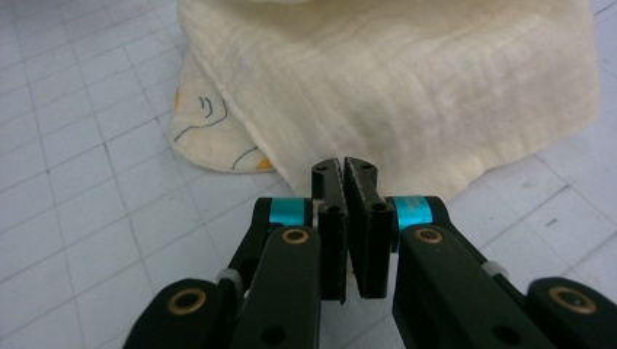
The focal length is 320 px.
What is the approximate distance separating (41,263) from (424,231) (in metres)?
0.13

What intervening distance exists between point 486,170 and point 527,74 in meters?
0.04

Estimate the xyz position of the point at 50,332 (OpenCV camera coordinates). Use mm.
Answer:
(-82, 50, 100)

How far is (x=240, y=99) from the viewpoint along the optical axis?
0.13 meters

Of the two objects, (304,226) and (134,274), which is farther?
(134,274)

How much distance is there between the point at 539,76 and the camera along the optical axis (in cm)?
11.6

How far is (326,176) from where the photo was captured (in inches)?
3.55

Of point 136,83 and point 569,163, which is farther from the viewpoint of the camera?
point 136,83

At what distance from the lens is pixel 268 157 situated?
0.12 meters

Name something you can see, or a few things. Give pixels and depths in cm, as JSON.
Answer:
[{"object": "cloth", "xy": [408, 95], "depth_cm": 11.1}]

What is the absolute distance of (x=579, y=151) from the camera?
11.9cm

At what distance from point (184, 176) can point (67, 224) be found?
0.05 metres

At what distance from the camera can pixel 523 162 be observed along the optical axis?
0.354 feet

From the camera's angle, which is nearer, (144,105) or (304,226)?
(304,226)

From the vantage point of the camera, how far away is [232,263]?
0.07 meters

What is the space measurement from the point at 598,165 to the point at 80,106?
218 mm

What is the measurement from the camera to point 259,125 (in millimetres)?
127

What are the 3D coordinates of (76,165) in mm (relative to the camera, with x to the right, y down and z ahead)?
(-96, -4, 131)
